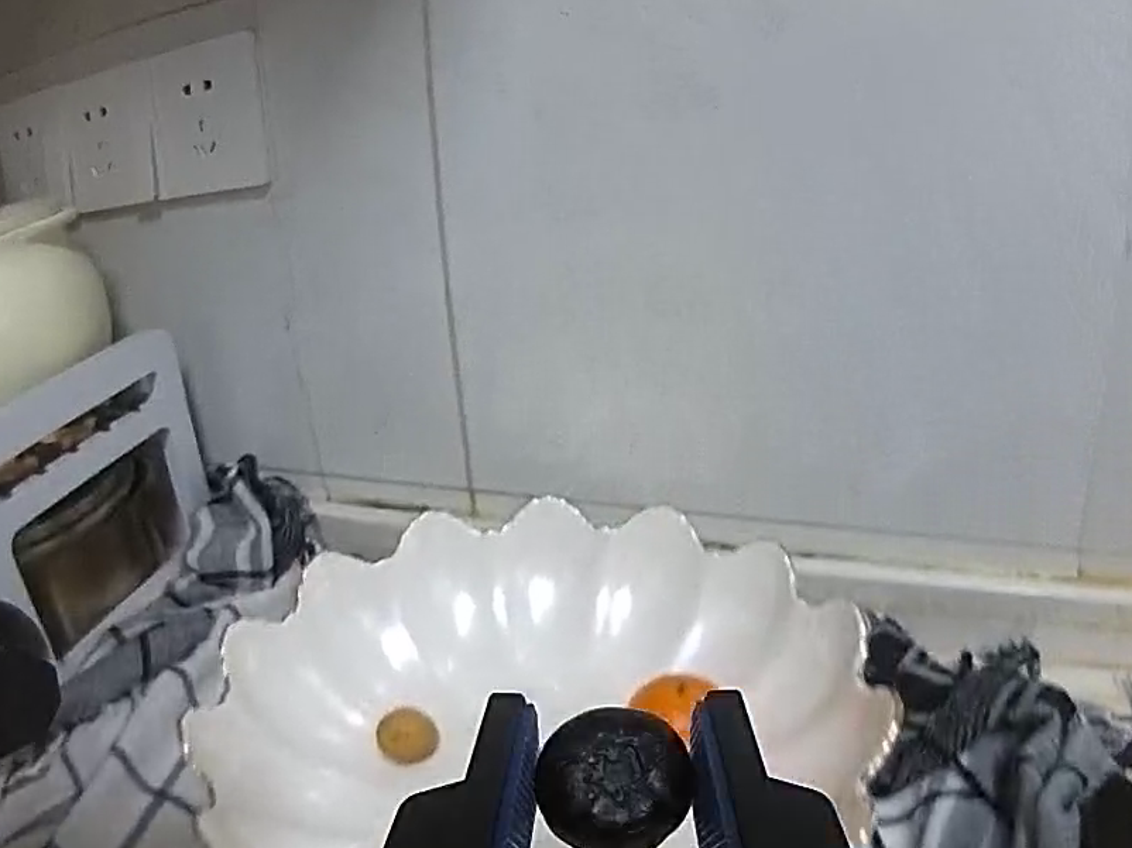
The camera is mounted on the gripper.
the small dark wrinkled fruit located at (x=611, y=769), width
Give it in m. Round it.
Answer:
0.02m.
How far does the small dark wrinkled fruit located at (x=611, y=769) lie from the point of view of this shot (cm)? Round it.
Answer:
11cm.
